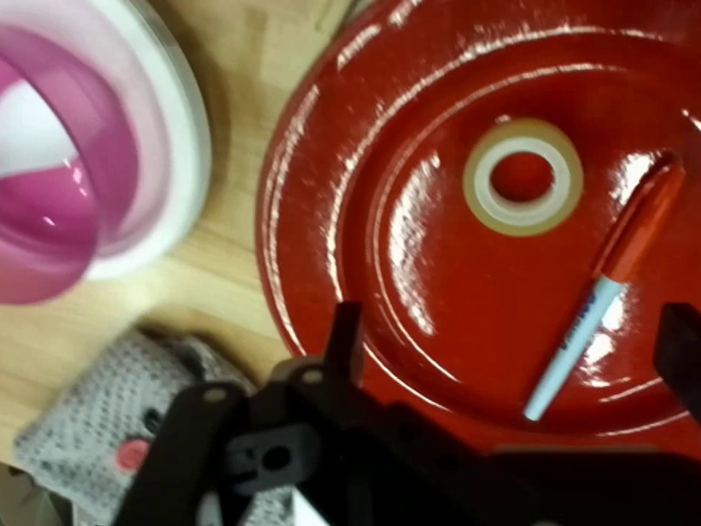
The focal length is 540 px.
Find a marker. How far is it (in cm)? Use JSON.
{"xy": [643, 216], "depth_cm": 21.3}
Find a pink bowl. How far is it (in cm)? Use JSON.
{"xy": [27, 229], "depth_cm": 25.0}
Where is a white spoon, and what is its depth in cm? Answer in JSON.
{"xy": [20, 143], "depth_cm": 21.9}
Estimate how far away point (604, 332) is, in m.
0.25
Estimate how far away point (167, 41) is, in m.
0.20
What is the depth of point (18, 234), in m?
0.25
